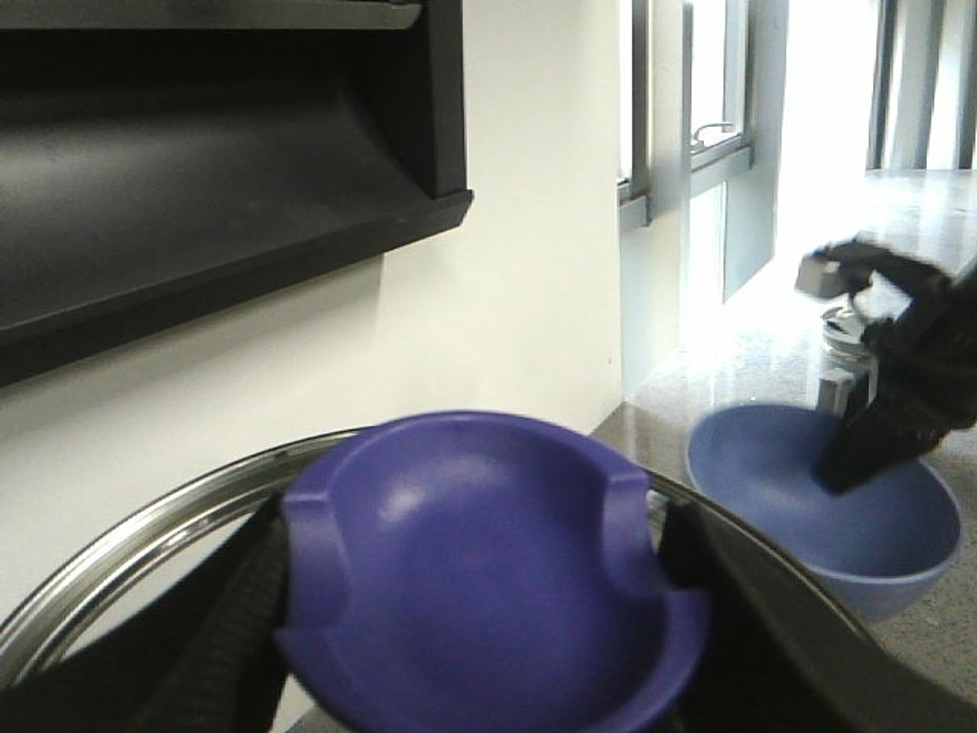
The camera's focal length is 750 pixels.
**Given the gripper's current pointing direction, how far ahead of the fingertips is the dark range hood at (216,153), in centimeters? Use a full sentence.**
The fingertips would come level with the dark range hood at (216,153) after a forward move of 27.1 centimeters.

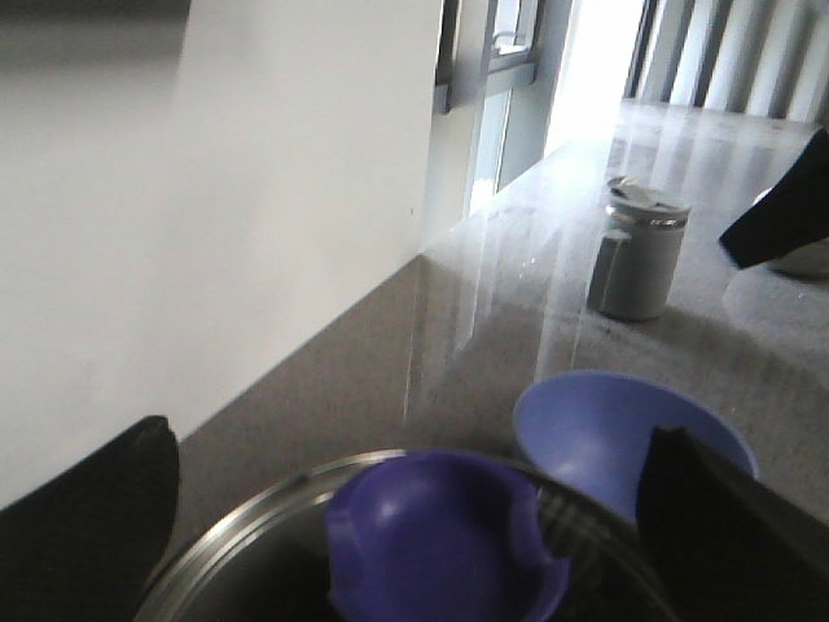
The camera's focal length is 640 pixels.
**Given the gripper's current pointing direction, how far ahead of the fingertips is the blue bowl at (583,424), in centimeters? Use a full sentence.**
The fingertips would come level with the blue bowl at (583,424) after a forward move of 31.3 centimeters.

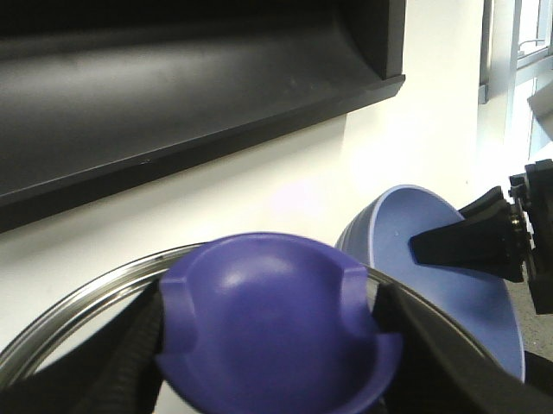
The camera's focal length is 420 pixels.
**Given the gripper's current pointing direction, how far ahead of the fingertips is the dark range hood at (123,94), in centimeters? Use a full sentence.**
The fingertips would come level with the dark range hood at (123,94) after a forward move of 19.3 centimeters.

